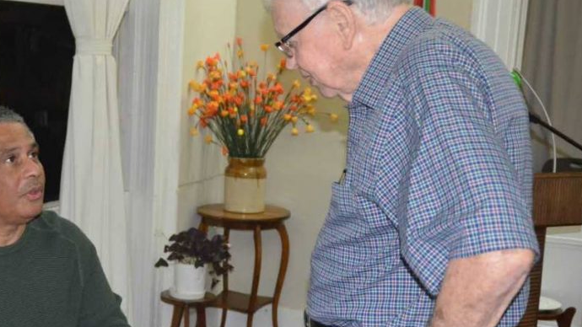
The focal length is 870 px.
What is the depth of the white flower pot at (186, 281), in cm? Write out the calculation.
Endpoints: (188, 263), (188, 300)
True span ≈ 16.4 cm
Apparent span = 300 - 263 = 37 px
Depth = focal length · true span / apparent span = 870 · 16.4 / 37 = 385.6 cm
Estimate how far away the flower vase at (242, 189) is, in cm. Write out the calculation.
Endpoints: (244, 158), (244, 214)
True span ≈ 27.2 cm
Apparent span = 214 - 158 = 56 px
Depth = focal length · true span / apparent span = 870 · 27.2 / 56 = 422.6 cm
